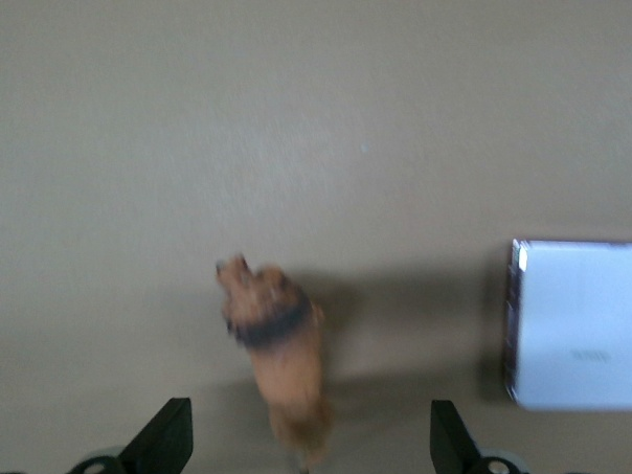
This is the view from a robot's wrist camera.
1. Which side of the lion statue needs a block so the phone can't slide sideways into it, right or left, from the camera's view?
right
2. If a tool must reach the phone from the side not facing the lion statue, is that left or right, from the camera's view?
right
